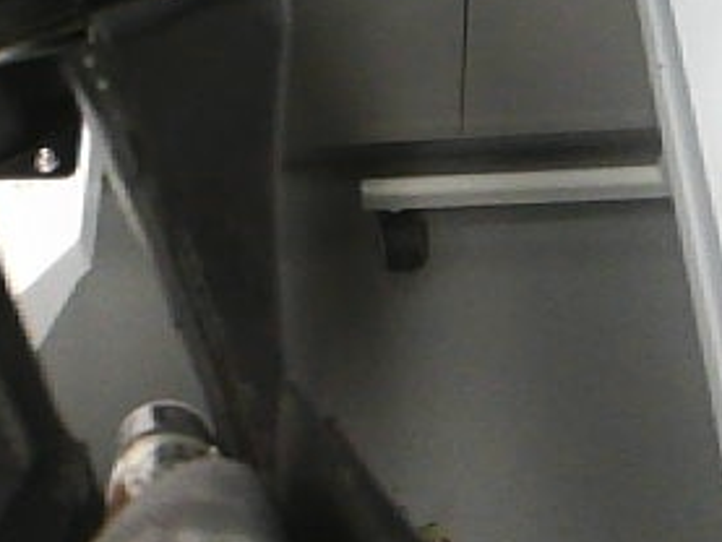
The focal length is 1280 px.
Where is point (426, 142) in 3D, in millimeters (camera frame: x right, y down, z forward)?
(61, -122, 1231)

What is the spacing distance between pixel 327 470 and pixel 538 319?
3.888 feet

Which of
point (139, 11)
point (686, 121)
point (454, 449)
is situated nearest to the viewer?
point (139, 11)

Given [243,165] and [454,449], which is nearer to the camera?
[243,165]

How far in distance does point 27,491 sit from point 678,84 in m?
0.507

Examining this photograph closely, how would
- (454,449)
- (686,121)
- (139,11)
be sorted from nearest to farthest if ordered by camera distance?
(139,11), (686,121), (454,449)

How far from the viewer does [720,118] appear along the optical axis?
0.546 metres

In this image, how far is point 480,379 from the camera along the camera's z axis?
4.103ft

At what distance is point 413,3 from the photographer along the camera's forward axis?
1.054 metres

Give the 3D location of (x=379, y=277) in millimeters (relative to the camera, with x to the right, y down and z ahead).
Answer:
(18, 6, 1303)

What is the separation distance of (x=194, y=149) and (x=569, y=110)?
1.084 metres

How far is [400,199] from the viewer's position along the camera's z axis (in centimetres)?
127.5

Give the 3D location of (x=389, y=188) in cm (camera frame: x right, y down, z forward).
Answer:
(2.8, -8.1, 127.2)

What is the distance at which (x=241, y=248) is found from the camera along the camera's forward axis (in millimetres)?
150

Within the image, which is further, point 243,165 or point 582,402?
point 582,402

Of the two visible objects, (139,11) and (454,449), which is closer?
(139,11)

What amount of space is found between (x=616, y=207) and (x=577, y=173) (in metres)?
0.087

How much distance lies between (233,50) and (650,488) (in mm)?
1106

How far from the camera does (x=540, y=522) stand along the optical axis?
3.889 feet

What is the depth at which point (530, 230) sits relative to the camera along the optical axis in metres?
1.317

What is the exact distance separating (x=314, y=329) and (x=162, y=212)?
113.7 cm

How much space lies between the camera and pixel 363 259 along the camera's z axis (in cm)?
131.2

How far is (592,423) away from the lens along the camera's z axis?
1224 mm
